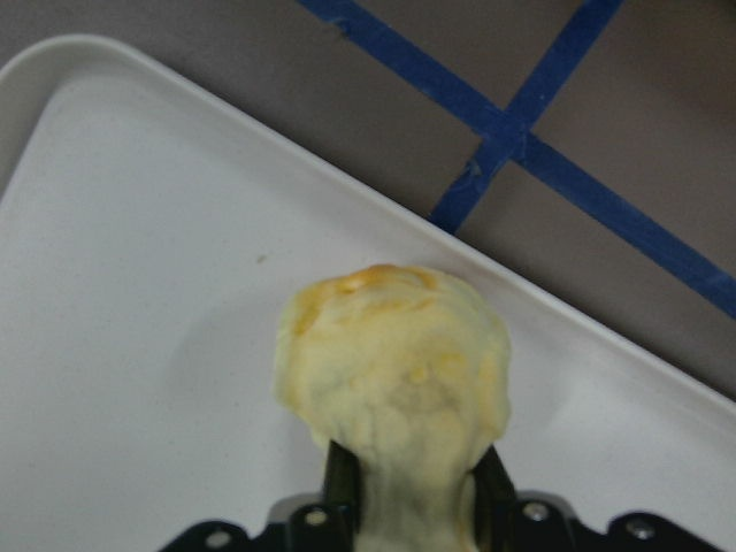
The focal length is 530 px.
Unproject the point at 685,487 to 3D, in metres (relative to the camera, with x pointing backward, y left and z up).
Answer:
(-0.172, -0.102, -0.068)

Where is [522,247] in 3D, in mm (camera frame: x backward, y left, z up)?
(-168, -48, 9)

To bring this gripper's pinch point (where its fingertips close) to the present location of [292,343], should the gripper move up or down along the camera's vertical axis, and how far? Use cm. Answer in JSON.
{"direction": "up", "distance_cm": 3.9}

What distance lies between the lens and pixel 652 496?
17.3cm

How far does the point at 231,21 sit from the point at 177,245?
2.81 inches

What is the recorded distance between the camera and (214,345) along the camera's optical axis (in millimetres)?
174

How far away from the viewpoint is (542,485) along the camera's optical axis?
0.572 ft

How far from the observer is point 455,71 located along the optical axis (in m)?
0.162

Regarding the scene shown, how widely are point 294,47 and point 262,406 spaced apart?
11.4cm

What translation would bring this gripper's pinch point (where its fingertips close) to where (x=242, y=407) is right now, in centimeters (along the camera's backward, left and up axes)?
(-1.6, 5.4, 1.4)

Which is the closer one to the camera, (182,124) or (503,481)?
(503,481)

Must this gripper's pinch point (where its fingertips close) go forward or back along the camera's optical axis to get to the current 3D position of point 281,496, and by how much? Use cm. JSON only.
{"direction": "forward", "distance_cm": 1.9}

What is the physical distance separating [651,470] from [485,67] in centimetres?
13.8

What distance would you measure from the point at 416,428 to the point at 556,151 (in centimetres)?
9.4

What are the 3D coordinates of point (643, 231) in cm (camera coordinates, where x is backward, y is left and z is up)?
(-16.5, -8.4, 1.4)

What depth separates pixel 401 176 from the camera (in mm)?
167

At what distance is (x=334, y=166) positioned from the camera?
0.167m

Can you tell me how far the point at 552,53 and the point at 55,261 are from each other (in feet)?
0.557

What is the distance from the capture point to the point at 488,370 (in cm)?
14.0

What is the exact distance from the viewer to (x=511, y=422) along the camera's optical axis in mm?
172

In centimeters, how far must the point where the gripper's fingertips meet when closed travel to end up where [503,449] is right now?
3.4

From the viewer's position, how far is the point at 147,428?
17.9 centimetres

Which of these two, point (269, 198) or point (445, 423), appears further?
point (269, 198)

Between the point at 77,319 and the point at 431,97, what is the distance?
0.135 meters

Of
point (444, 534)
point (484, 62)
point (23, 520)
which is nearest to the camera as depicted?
point (444, 534)

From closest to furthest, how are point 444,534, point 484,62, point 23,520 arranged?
point 444,534 < point 484,62 < point 23,520

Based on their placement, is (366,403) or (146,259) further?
(146,259)
